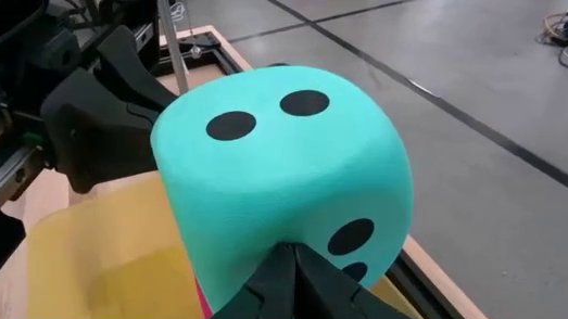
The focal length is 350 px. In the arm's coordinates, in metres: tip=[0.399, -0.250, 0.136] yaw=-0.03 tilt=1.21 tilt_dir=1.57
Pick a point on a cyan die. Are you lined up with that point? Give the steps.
Cyan die: at (280, 153)
Where the gripper would land if it went straight down: (293, 256)
Gap right in the picture ≈ -0.002 m
Gap up in the picture ≈ 0.020 m
Picture right, in the arm's axes = (cos(yaw), sin(yaw)) = (cos(-0.03), sin(-0.03)) = (1.000, -0.030)
Picture up, in the arm's axes = (-sin(yaw), cos(yaw)) = (0.030, 1.000)
Move = gap right · picture right + gap up · picture up = -0.002 · (1.000, -0.030) + 0.020 · (0.030, 1.000) = (-0.001, 0.020) m
Goal = tip + move = (0.399, -0.250) + (-0.001, 0.020) = (0.398, -0.230) m
Distance to move = √((-0.001)² + 0.020²) = 0.02002 m
Lined up (within 0.02 m)? 0.02002 ≥ 0.02, so no
